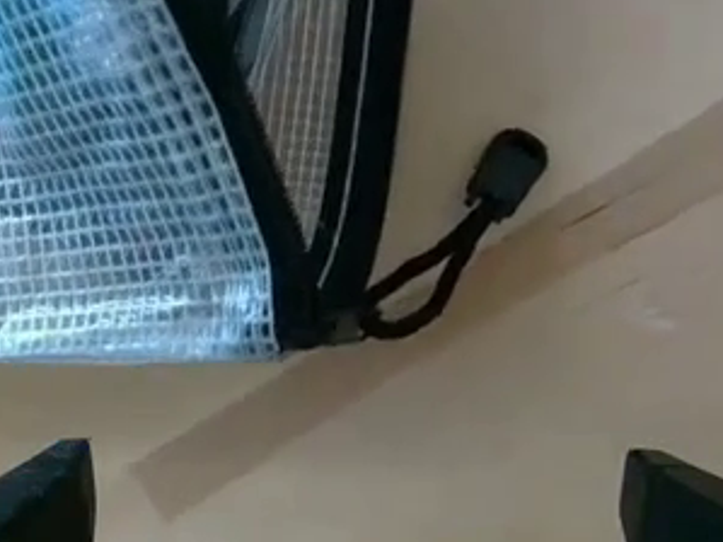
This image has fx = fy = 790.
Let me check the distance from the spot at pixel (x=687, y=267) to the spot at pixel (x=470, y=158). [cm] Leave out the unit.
5.0
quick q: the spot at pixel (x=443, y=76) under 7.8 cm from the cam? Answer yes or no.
no
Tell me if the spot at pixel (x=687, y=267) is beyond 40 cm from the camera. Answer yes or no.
no
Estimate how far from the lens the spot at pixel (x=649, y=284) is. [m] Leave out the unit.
0.169
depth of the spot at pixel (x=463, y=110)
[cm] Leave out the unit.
17.0
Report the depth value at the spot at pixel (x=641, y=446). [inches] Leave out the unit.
6.8
